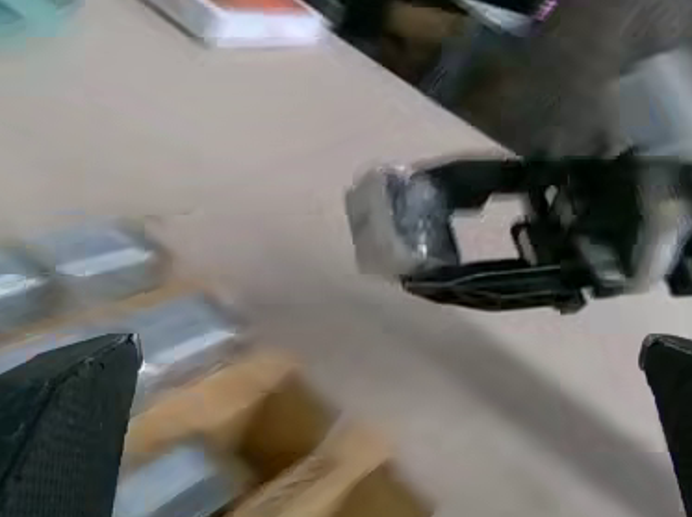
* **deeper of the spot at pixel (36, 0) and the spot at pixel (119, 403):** spot at pixel (36, 0)
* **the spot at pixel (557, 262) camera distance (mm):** 313
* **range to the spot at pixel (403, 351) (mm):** 375
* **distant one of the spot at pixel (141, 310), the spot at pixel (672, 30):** spot at pixel (672, 30)
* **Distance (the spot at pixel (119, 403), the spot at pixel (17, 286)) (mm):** 158
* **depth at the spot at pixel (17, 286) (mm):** 233
